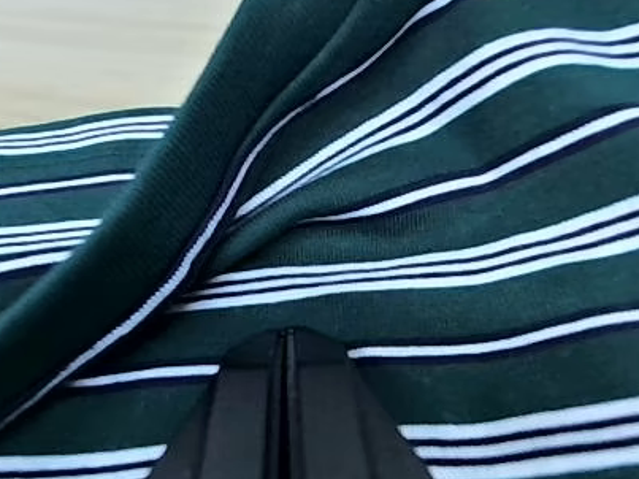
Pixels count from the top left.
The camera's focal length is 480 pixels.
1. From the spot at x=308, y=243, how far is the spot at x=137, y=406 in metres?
About 0.050 m
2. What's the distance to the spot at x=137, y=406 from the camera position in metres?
About 0.097 m
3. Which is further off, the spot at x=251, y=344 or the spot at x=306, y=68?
The spot at x=306, y=68
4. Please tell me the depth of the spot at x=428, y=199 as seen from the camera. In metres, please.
About 0.105 m
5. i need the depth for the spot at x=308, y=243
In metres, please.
About 0.105 m
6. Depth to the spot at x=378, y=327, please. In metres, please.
About 0.097 m
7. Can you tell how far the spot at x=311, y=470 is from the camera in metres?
About 0.061 m
